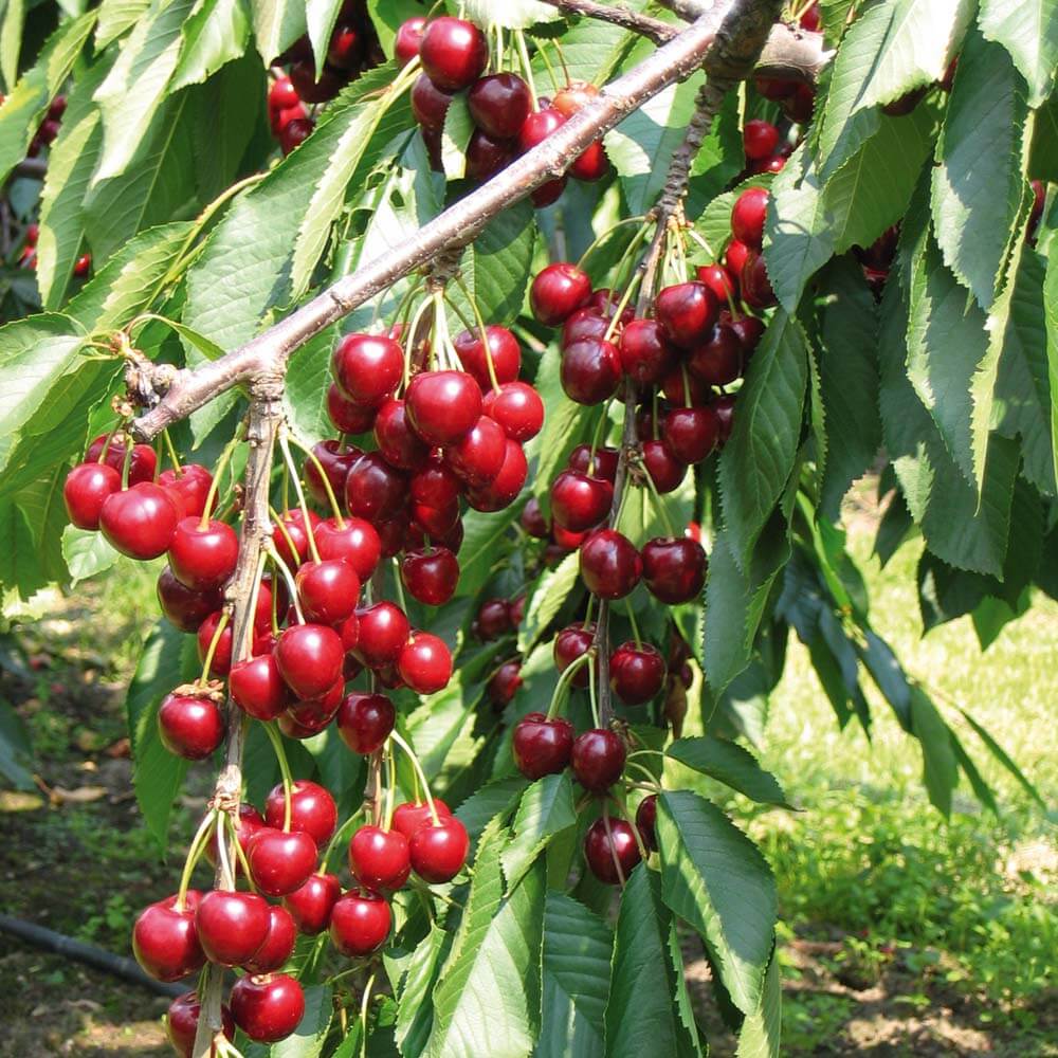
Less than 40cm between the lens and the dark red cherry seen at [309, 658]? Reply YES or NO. NO
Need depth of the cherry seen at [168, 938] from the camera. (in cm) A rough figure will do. approx. 64cm
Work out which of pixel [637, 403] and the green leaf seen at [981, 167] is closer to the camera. the green leaf seen at [981, 167]
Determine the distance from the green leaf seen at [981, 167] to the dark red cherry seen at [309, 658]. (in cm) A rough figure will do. approx. 26cm
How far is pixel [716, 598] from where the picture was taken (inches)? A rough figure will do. approx. 30in
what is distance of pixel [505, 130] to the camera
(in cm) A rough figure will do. approx. 76cm
